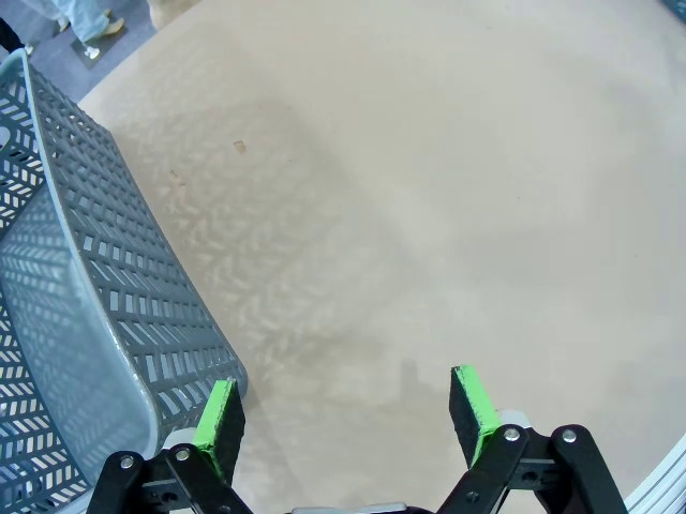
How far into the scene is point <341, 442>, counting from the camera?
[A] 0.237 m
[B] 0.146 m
A
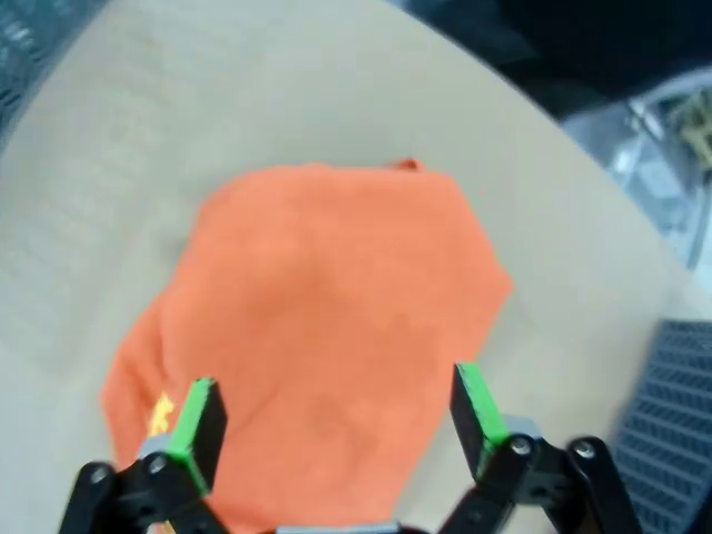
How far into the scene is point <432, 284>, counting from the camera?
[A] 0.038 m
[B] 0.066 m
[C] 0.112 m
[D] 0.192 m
D
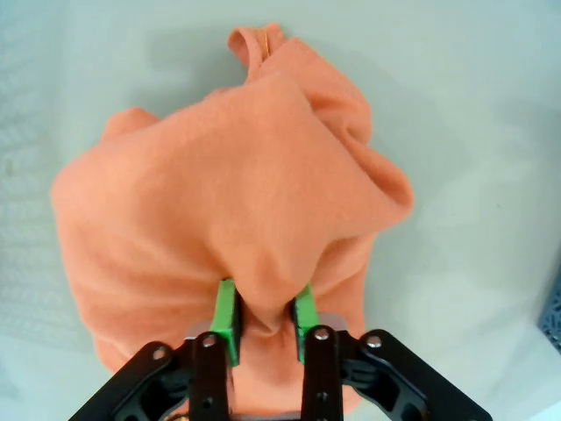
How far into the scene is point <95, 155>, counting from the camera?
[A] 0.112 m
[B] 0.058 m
A
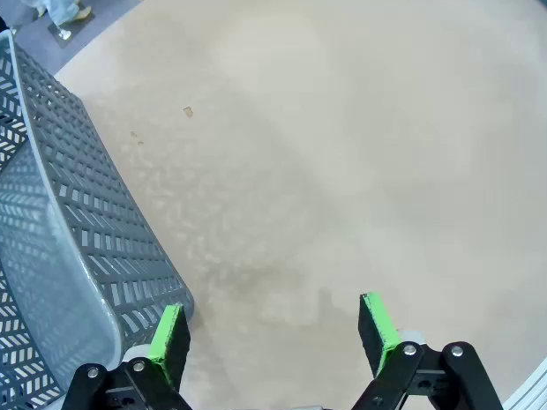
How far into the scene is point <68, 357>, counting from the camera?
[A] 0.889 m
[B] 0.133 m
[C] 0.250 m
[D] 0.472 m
C
